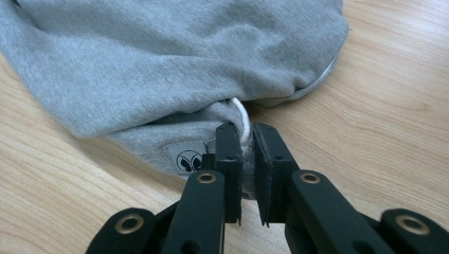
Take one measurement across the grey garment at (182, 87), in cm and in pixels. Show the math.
Real span ≈ 18.9 cm
Edge pixels: (28, 87), (313, 87)
Span in pixels = 313 - 28 = 285 px
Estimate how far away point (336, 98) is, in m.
0.178
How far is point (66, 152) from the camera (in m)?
0.150
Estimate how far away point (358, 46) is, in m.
0.207
